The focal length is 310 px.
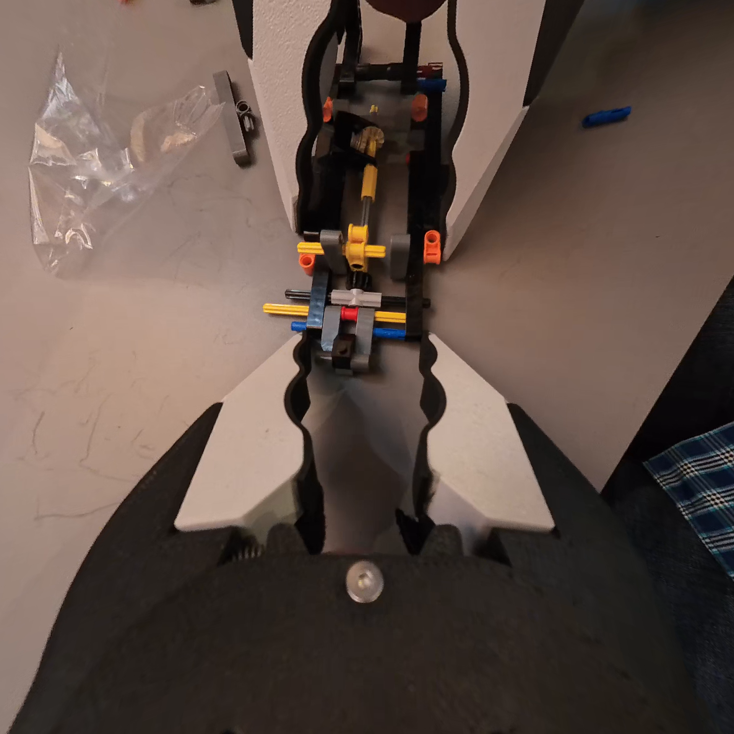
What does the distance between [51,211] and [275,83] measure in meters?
0.15

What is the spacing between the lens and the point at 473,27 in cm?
9.1

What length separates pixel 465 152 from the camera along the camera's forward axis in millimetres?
114

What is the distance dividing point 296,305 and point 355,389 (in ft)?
0.17

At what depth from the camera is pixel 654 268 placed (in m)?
0.16

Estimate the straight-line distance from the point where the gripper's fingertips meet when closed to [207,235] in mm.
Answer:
100

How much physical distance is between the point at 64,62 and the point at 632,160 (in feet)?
1.06

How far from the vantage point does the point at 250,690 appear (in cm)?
3.9

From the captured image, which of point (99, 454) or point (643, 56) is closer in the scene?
point (99, 454)

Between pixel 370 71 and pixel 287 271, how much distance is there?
0.386 feet

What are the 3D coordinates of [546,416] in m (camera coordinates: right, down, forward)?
(0.086, 0.024, 0.148)

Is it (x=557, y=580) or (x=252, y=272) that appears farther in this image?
(x=252, y=272)

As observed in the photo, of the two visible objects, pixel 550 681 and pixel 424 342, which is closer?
pixel 550 681

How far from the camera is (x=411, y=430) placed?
0.483ft

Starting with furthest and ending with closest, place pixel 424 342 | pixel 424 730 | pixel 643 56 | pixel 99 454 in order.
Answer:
pixel 643 56
pixel 99 454
pixel 424 342
pixel 424 730

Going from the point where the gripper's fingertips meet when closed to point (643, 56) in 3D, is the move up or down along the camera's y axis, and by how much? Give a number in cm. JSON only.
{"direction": "up", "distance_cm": 16.3}

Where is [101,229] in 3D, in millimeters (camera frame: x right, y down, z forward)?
(-140, -72, 162)

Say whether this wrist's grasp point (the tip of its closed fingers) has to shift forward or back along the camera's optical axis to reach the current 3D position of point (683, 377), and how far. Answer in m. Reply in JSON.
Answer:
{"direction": "forward", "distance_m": 0.053}

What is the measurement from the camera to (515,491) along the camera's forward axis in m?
0.07

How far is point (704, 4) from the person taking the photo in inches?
7.16

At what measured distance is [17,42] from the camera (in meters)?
0.18

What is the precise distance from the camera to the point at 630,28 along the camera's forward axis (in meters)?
0.18

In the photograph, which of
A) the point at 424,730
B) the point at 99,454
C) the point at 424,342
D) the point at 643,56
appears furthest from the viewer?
the point at 643,56

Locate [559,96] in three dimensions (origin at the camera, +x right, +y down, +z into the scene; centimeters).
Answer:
(10.9, -15.3, 17.4)

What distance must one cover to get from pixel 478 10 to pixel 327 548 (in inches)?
7.79

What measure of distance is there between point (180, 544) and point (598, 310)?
0.19 meters

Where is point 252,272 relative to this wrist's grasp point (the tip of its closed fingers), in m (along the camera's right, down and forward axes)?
(-0.059, -0.034, 0.008)
